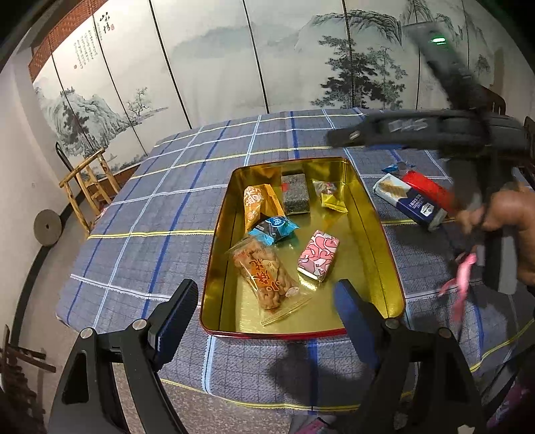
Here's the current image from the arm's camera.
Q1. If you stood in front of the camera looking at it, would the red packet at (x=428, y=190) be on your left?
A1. yes

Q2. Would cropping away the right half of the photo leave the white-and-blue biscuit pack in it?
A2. no

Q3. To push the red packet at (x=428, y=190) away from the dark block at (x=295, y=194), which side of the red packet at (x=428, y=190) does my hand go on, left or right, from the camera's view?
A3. left

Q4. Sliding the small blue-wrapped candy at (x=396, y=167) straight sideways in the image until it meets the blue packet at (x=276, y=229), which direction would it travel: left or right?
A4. left

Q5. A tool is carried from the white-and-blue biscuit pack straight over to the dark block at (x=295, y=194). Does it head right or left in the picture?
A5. left

